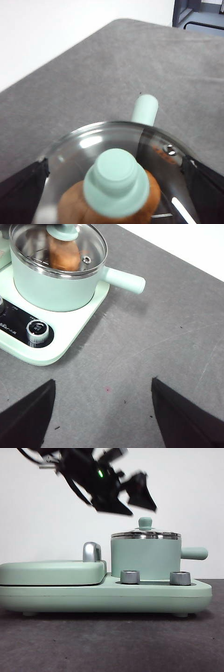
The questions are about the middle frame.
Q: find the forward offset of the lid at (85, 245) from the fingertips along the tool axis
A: 30.5 cm
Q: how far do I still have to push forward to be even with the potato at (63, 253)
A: 26.6 cm
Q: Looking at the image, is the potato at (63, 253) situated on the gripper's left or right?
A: left
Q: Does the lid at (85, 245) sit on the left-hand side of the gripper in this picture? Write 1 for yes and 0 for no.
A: 1
